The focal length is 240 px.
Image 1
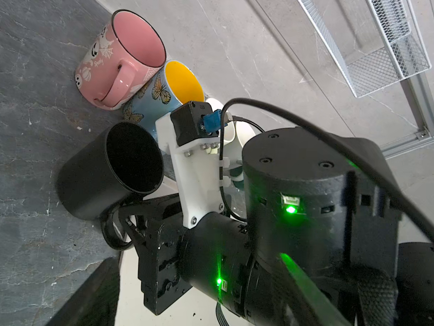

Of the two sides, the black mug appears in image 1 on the left.
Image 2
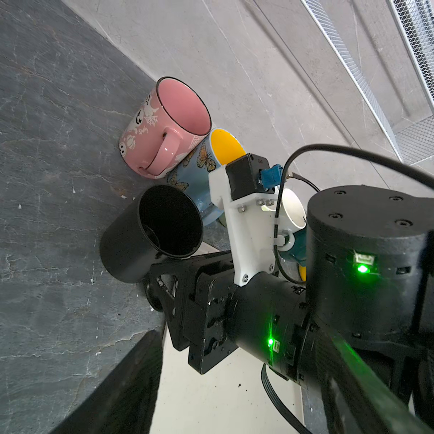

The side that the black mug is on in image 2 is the left.
